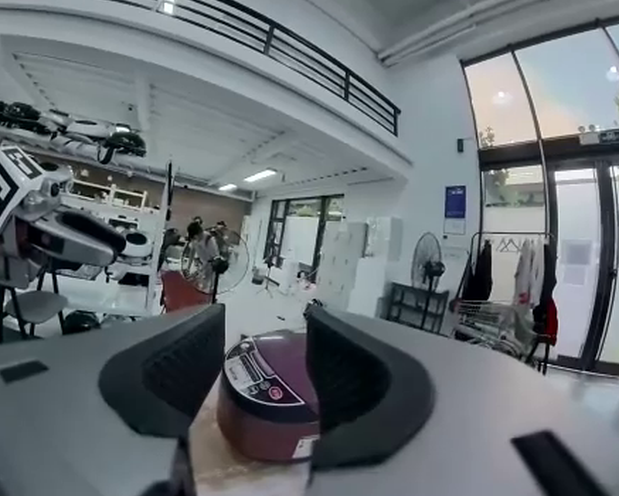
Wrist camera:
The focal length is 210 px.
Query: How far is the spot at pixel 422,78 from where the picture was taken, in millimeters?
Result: The depth is 2987mm.
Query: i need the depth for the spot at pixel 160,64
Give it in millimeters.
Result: It's 1008mm away.
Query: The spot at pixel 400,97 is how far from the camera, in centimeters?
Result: Its depth is about 336.6cm.
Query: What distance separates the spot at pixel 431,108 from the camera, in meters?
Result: About 2.945m.
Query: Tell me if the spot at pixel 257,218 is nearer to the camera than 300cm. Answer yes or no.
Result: no
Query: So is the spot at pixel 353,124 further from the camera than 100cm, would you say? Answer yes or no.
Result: yes
